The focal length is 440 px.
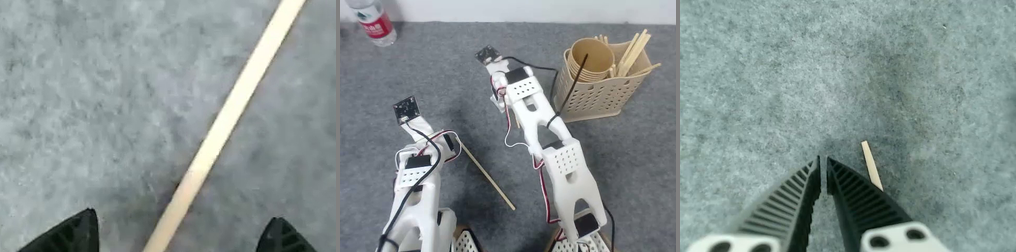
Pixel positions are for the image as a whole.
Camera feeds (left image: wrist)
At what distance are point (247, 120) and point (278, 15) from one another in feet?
0.114

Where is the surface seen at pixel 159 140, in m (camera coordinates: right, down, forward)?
(-0.003, 0.005, 0.143)

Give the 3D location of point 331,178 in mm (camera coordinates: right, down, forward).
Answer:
(54, 18, 153)

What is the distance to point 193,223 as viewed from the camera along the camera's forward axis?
0.147 m

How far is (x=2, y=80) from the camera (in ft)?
0.459

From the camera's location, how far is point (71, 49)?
14.1cm

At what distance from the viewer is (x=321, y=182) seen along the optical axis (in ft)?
0.502

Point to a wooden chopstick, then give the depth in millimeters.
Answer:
(253, 69), 148 millimeters

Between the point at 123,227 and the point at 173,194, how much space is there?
0.020 meters

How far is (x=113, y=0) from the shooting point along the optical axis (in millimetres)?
140

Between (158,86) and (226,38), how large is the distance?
0.026 meters

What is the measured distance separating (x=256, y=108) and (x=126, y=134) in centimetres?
4.2

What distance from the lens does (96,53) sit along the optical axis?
0.139 metres

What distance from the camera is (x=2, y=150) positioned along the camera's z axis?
0.141 meters

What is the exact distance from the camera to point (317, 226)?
0.155m
